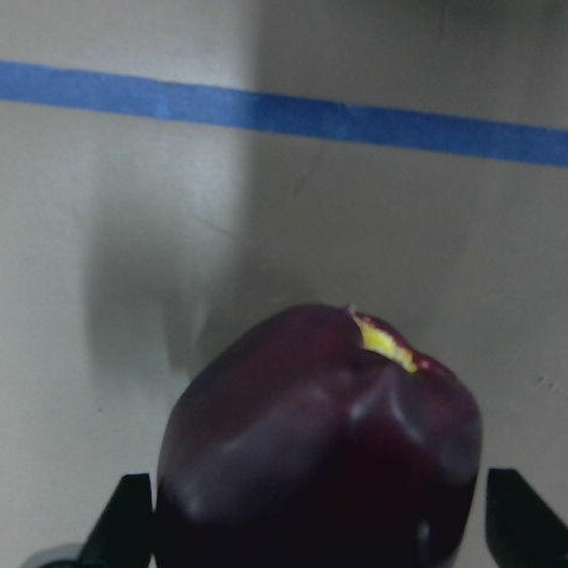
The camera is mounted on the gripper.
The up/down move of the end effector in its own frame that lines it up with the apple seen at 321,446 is 1.0 inches up.
